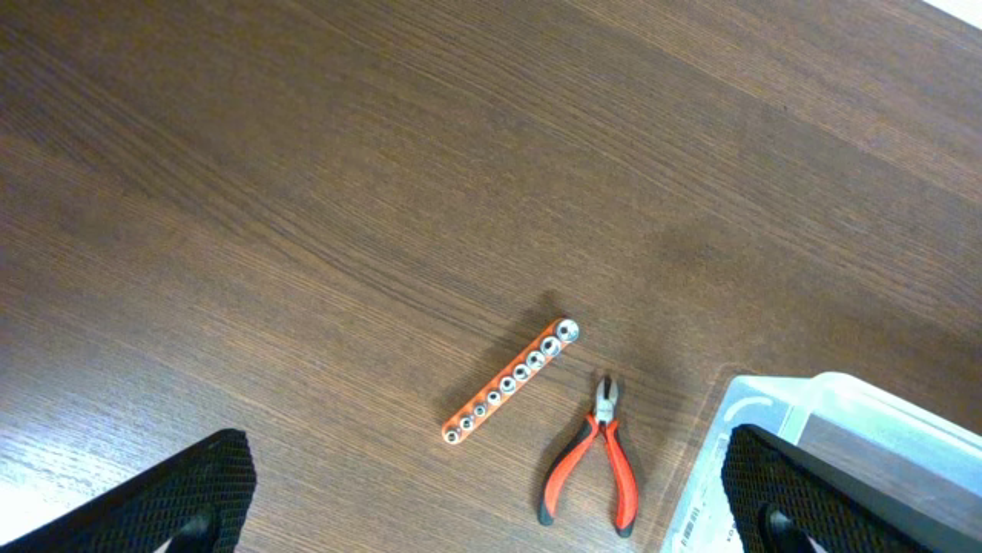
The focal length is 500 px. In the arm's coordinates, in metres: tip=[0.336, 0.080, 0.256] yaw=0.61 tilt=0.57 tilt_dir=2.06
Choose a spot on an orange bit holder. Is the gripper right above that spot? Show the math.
Orange bit holder: at (479, 400)
Going straight down, the gripper lands at: (460, 366)
Gap right in the image: about 0.014 m
Gap up in the image: about -0.023 m
Image right, in the arm's axes = (cos(yaw), sin(yaw)) = (cos(0.61), sin(0.61)) = (0.820, 0.573)
Image up, in the arm's axes = (-sin(yaw), cos(yaw)) = (-0.573, 0.820)
Move = gap right * image right + gap up * image up = 0.014 * (0.820, 0.573) + (-0.023) * (-0.573, 0.820) = (0.025, -0.011) m
New position = tip + move = (0.336, 0.080) + (0.025, -0.011) = (0.361, 0.069) m
Length of the move = sqrt(0.025^2 + (-0.011)^2) = 0.027 m
Lined up (within 0.02 m)? 0.027 >= 0.02, so no
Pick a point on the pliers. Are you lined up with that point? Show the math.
Pliers: at (602, 421)
Going straight down, the gripper lands at: (460, 366)
Gap right in the image: about 0.102 m
Gap up in the image: about -0.039 m
Image right, in the arm's axes = (cos(yaw), sin(yaw)) = (cos(0.61), sin(0.61)) = (0.820, 0.573)
Image up, in the arm's axes = (-sin(yaw), cos(yaw)) = (-0.573, 0.820)
Move = gap right * image right + gap up * image up = 0.102 * (0.820, 0.573) + (-0.039) * (-0.573, 0.820) = (0.106, 0.026) m
New position = tip + move = (0.336, 0.080) + (0.106, 0.026) = (0.442, 0.106) m
Length of the move = sqrt(0.106^2 + 0.026^2) = 0.109 m
Lined up (within 0.02 m)? 0.109 >= 0.02, so no
